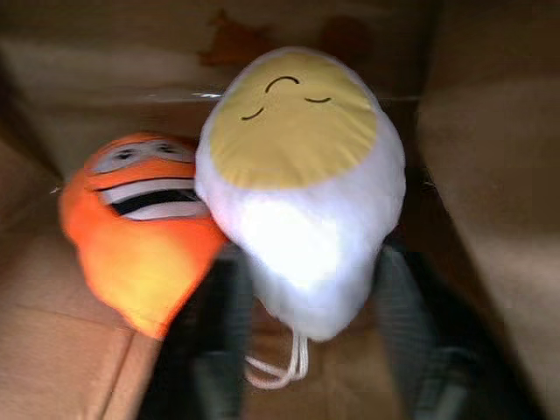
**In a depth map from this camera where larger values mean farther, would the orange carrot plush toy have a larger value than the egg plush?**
Yes

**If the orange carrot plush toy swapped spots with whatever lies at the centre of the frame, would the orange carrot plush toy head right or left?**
Right

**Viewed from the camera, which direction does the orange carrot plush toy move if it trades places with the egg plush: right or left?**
Right

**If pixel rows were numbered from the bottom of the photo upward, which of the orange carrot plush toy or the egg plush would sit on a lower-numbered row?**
The orange carrot plush toy

